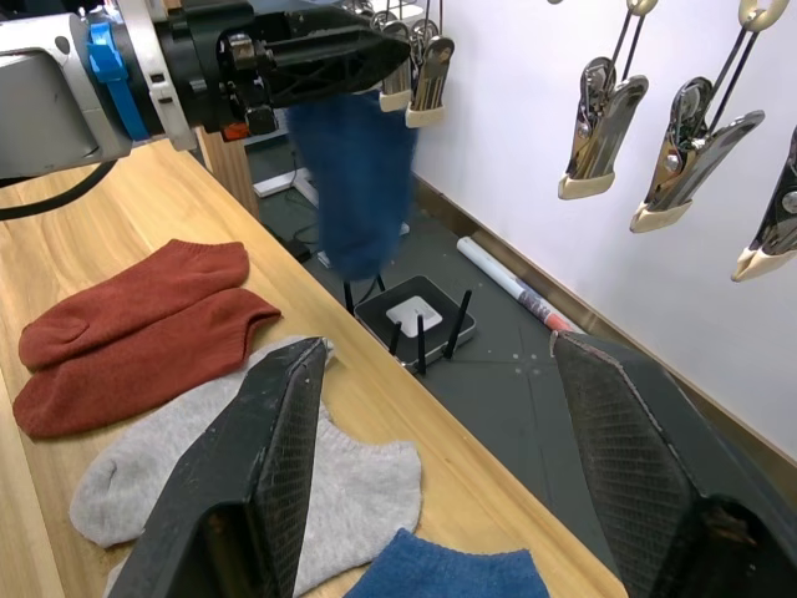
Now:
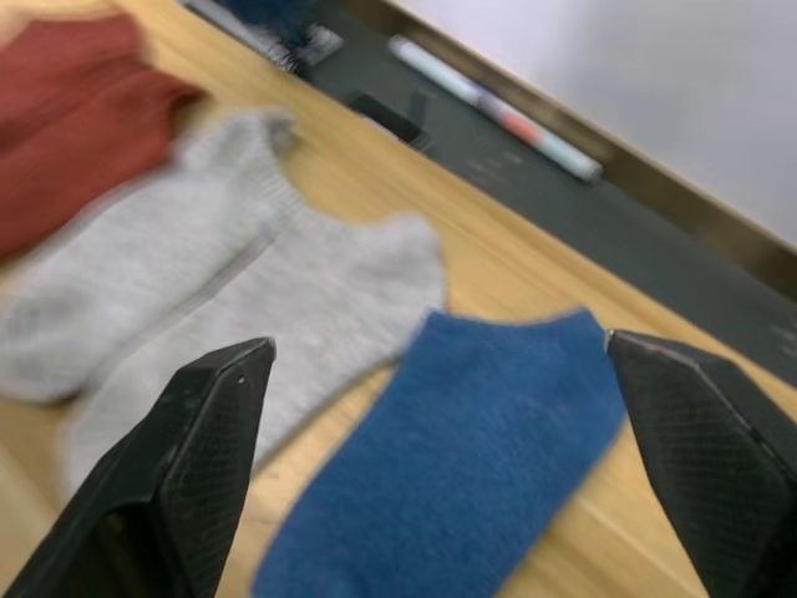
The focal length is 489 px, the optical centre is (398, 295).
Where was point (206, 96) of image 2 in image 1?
[277, 314]
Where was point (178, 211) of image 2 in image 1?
hidden
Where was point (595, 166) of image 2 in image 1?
hidden
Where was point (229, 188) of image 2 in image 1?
hidden
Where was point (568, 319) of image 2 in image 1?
[510, 557]
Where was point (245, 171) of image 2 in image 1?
hidden
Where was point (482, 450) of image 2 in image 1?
out of view
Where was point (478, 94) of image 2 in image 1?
[522, 290]
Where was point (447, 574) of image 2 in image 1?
out of view
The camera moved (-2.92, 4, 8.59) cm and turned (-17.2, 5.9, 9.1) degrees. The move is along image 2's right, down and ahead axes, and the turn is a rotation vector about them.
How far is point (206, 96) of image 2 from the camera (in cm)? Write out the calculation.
Match in image 1: (277, 314)
Lens distortion: small
Corrected for the turn = (277, 314) rotated by (17.2, -5.9, -9.1) degrees = (210, 188)
Disparity in y = 188 − 96 = 92 px
Pixels from centre = 188 − 295 = -107 px
Depth = (focal length × move down − pixels from centre × move ahead) ÷ disparity = (489 × 4 − (-107) × 8.59) ÷ 92 = (1956 − (-919.13)) ÷ 92 = 2875.13 ÷ 92 = 31.3 cm
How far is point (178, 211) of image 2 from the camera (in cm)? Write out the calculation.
Match in image 1: hidden, so can't triangulate
Depth by eye ≈ 25.8 cm
